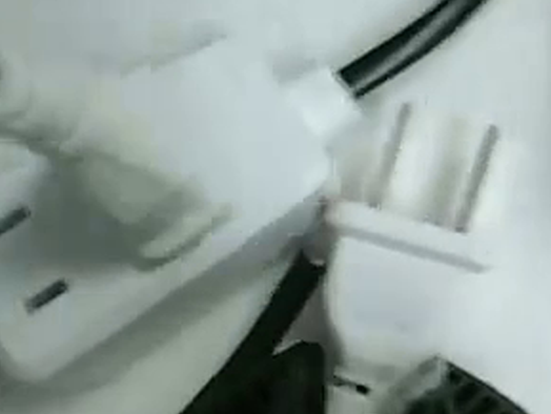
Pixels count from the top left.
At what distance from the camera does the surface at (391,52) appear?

Close to 12.4 cm.

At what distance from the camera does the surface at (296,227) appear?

Close to 12.3 cm.

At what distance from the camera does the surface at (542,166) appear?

Close to 12.1 cm.

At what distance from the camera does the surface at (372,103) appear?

Close to 13.1 cm.

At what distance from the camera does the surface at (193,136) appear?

Close to 11.4 cm.

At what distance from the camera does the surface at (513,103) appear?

Close to 12.2 cm.

